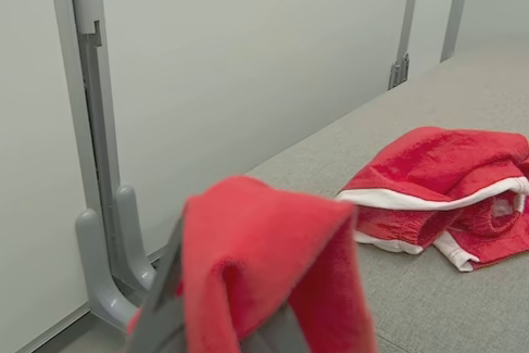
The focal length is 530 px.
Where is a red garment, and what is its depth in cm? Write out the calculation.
Location: (449, 191)
Edges: (424, 127), (474, 267)
Apparent size = √((474 − 424)² + (267 − 127)²) = 149 px
Real size ≈ 14.0 cm
Depth = focal length × real size / apparent size = 530 × 14.0 / 149 = 49.8 cm
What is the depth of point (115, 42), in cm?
73.0
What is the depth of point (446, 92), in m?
0.83
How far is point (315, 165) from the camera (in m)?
0.64
